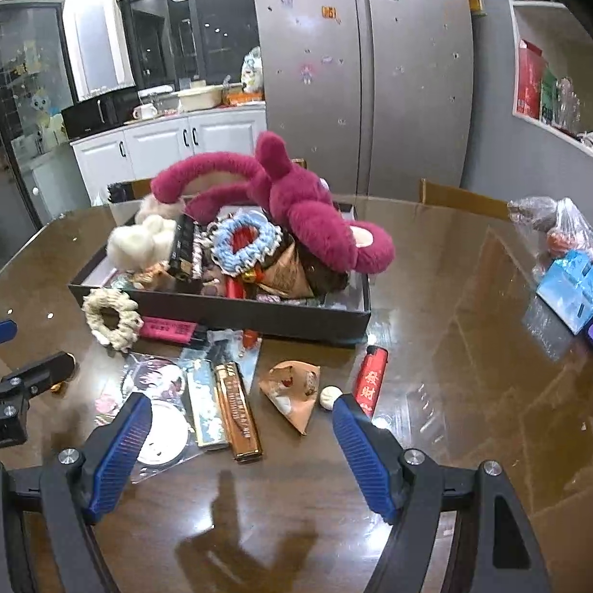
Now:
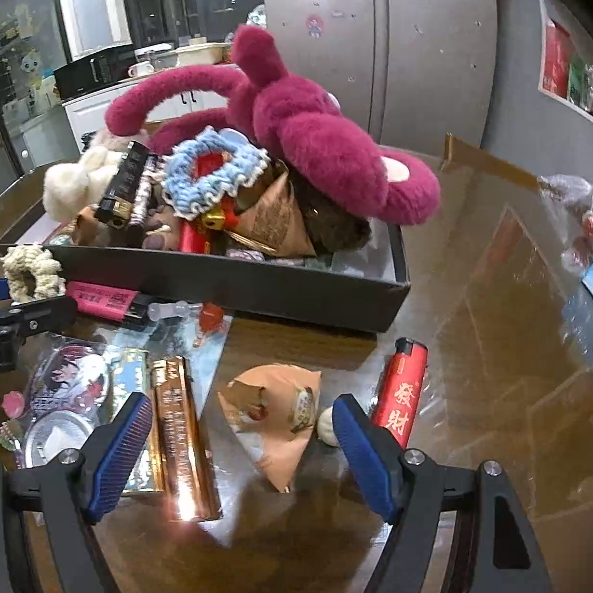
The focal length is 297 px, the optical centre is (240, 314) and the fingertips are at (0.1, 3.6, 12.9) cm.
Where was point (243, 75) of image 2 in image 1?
[261, 167]
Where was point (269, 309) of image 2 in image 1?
[285, 332]
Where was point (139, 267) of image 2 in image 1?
[198, 307]
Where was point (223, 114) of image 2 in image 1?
[244, 189]
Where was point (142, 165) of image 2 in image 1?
[192, 233]
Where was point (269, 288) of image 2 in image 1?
[285, 319]
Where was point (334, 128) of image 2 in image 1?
[323, 216]
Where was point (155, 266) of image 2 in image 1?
[210, 307]
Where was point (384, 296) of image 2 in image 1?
[356, 320]
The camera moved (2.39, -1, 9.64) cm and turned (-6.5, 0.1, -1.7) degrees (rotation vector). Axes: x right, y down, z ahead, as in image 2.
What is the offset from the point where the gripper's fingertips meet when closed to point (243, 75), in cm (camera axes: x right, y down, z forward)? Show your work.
Match in image 1: (261, 167)
Lens distortion: too large to triangulate
Depth ≈ 16.9 cm
Right of the camera ≈ 0.2 cm
Down from the camera ≈ -18.0 cm
From the fingertips = (right, down, depth) − fingertips = (0.2, -18.0, 16.9) − (0.1, 3.6, 12.9) = (0.1, -21.6, 4.0) cm
Between the fingers? no
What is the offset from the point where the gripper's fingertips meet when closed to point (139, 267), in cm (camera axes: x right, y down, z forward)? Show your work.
Match in image 1: (198, 307)
Lens distortion: too large to triangulate
Depth ≈ 16.3 cm
Right of the camera ≈ -5.9 cm
Down from the camera ≈ -2.7 cm
From the fingertips = (right, down, depth) − fingertips = (-5.9, -2.7, 16.3) − (0.1, 3.6, 12.9) = (-6.0, -6.3, 3.4) cm
Between the fingers? no
